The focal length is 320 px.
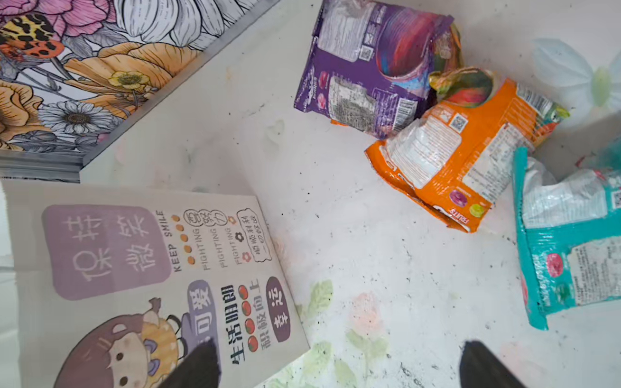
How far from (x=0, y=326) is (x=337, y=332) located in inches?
12.48

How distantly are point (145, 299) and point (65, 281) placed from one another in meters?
0.056

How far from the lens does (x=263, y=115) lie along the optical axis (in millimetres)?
476

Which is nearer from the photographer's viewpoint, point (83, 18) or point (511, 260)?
point (511, 260)

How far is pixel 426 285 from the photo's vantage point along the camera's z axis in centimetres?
33.5

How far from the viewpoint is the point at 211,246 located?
0.357 metres

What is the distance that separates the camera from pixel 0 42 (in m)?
0.484

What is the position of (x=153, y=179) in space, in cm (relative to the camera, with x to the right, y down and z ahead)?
(-29.4, -2.7, 63.4)

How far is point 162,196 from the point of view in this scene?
33.9 centimetres

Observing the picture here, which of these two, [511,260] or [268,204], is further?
[268,204]

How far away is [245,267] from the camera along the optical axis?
381 millimetres

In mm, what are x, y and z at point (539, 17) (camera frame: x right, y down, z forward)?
(216, -155, 275)

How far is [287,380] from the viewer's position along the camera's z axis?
43.9cm

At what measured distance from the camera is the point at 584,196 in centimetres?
21.3

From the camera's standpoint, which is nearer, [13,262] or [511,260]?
[13,262]

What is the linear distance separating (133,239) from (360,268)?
23.4cm

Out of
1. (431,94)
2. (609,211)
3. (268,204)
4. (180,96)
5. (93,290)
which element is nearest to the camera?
(609,211)

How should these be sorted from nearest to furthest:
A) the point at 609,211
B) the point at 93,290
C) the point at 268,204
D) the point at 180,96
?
the point at 609,211, the point at 93,290, the point at 268,204, the point at 180,96

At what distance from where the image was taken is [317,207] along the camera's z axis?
417mm

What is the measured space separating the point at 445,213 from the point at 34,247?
0.315 metres

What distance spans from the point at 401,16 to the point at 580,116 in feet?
0.589

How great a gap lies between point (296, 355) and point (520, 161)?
0.319 meters

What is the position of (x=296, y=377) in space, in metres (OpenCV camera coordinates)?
(-0.016, 0.222, 0.430)
